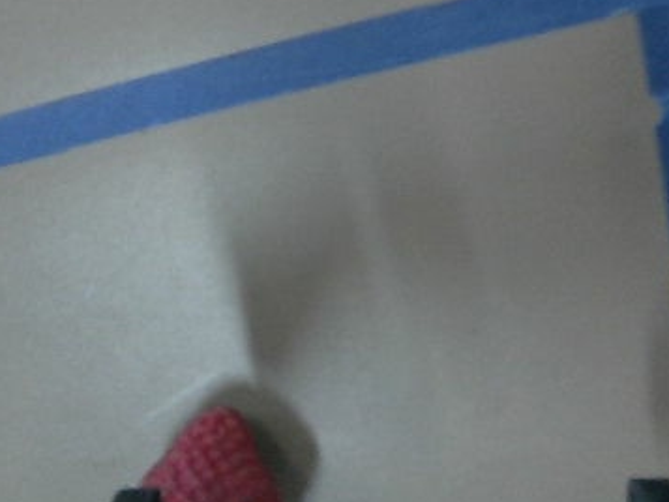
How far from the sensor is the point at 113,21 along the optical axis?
164mm

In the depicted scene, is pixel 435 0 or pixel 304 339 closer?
pixel 435 0

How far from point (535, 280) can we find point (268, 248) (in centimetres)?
5.2

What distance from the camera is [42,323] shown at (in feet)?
0.602

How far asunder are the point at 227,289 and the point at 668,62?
0.094m

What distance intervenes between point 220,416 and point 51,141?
0.066 metres

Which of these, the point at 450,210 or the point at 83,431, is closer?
the point at 450,210

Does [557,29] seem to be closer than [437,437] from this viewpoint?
Yes

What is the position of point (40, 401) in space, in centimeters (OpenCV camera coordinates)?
(-6.3, 3.2, 18.8)

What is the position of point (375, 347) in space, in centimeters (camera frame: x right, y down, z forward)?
(0.8, 1.9, 17.6)

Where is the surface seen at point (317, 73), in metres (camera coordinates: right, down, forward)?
(-0.003, -0.033, 0.163)

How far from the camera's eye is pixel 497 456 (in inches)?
7.07

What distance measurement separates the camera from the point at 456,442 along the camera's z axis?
0.180 metres

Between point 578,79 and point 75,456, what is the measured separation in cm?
13.0

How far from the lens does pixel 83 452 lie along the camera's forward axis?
19.1 cm

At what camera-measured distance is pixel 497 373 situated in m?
0.175

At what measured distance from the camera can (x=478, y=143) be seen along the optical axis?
16.3 cm

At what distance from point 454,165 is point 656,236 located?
40 mm

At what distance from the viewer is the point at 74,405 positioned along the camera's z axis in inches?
7.39

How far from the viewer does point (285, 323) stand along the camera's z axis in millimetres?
177

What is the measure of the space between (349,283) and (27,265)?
0.220ft
